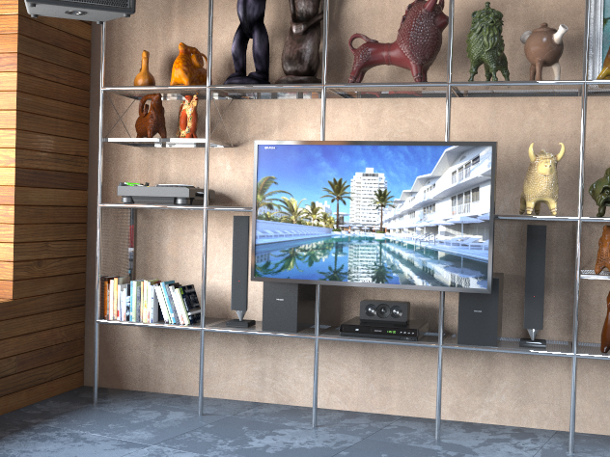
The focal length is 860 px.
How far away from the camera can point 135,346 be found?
4.57 meters

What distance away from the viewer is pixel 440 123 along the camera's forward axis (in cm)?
410

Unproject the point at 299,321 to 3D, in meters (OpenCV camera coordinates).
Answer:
(-0.02, 0.43, 3.98)

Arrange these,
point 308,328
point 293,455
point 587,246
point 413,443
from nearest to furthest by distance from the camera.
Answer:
point 293,455 < point 413,443 < point 587,246 < point 308,328

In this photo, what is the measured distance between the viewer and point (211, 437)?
12.1 ft

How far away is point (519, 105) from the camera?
4000mm

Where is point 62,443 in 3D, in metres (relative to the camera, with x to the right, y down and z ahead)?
(-1.00, 0.89, 3.53)

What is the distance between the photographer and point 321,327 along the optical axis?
13.7 ft

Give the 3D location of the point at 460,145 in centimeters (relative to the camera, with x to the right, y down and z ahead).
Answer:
(65, -35, 359)

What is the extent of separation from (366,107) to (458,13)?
621mm

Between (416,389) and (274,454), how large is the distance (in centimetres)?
97

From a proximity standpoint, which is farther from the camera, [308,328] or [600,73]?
[308,328]

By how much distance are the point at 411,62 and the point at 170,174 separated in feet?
4.76

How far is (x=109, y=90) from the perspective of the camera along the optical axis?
418 cm

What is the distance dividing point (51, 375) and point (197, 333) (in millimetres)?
763

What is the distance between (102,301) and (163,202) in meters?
0.61

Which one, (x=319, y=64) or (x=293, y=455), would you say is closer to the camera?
(x=293, y=455)

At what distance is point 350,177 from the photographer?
3.73m

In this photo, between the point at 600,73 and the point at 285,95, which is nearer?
the point at 600,73

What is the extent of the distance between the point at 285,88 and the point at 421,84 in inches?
24.7

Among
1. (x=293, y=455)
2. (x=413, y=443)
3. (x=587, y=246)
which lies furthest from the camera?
(x=587, y=246)

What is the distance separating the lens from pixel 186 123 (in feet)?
14.0

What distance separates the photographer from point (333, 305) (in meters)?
4.27
